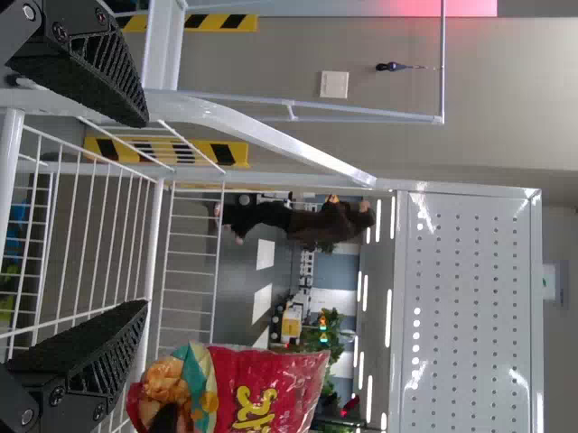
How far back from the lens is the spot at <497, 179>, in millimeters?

Roughly 1634 millimeters.

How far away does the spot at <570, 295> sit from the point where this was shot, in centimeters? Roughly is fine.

Roughly 216 centimeters.

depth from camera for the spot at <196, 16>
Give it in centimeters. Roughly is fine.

Roughly 168 centimeters.

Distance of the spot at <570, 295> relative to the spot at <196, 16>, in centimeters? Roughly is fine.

Roughly 265 centimeters.

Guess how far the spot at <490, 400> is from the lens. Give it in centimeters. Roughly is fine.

Roughly 45 centimeters.

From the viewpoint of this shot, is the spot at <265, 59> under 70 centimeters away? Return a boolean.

False

